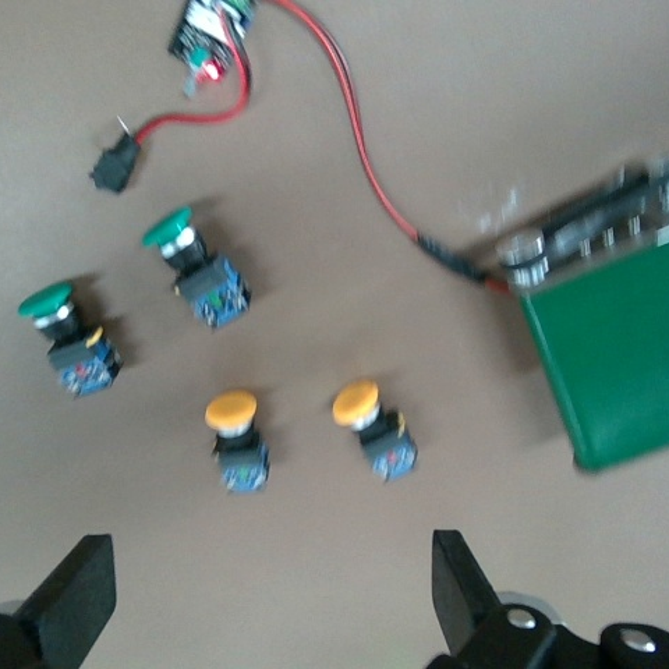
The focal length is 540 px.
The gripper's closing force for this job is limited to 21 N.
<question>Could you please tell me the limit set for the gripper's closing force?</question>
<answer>21 N</answer>
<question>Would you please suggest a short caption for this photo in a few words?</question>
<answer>Gripper above green and yellow push buttons</answer>
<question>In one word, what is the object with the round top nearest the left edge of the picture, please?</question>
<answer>Button</answer>
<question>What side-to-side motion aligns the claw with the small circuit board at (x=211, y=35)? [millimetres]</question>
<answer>Left: 48 millimeters</answer>
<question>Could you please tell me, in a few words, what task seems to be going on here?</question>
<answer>Picking up or sorting push buttons</answer>
